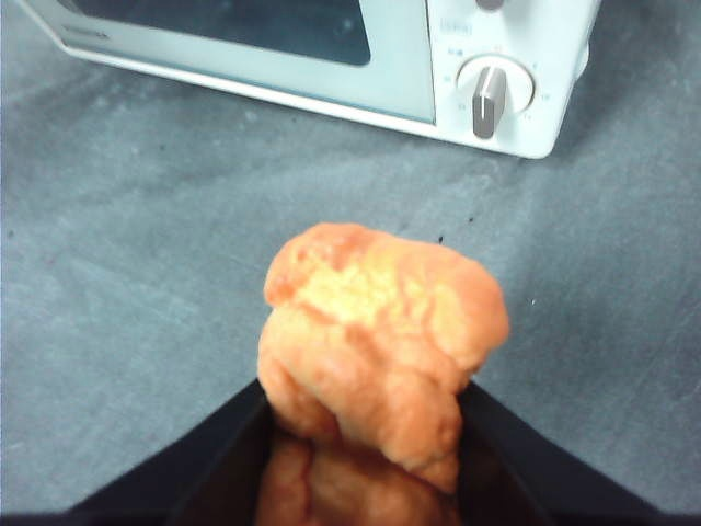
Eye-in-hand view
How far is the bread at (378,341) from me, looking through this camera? Around 9.7 cm.
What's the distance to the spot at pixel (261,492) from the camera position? Its depth is about 10.2 cm.
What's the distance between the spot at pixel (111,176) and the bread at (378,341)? The distance is about 32.8 cm.
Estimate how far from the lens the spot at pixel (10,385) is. Maybe 30.8 cm.
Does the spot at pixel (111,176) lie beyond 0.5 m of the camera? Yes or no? no
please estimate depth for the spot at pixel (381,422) It's about 9.2 cm away.
